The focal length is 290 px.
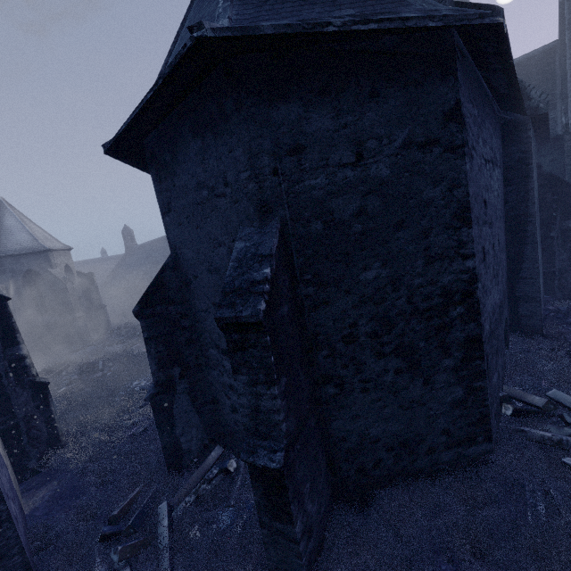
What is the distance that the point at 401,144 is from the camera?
4.23 m

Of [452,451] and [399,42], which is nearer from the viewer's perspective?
[399,42]

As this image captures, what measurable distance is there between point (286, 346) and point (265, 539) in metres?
2.66

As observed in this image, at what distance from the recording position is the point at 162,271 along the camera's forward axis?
5883mm

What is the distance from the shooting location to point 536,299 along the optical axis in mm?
8930

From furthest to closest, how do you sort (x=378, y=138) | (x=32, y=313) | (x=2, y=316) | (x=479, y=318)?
1. (x=32, y=313)
2. (x=2, y=316)
3. (x=479, y=318)
4. (x=378, y=138)

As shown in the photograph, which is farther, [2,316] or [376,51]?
[2,316]

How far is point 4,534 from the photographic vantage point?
4.40 metres

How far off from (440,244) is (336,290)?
1.81 meters

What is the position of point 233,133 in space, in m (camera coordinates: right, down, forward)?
(-0.74, -2.17, 4.07)

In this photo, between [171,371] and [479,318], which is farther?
[171,371]

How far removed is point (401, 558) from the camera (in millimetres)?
3982

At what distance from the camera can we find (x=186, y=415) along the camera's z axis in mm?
6273

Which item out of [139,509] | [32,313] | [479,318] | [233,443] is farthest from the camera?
[32,313]

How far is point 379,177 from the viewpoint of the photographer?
167 inches

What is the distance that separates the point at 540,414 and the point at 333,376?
4754 millimetres

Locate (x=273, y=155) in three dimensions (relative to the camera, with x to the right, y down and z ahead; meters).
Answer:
(-0.17, -1.83, 4.03)

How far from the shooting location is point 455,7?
390 centimetres

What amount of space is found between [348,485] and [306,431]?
1632 millimetres

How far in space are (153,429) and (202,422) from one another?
2857mm

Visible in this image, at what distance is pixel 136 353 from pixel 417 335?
51.4 ft

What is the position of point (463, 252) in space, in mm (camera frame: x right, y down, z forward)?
(2852, -536, 4574)

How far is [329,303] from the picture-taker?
14.5 ft
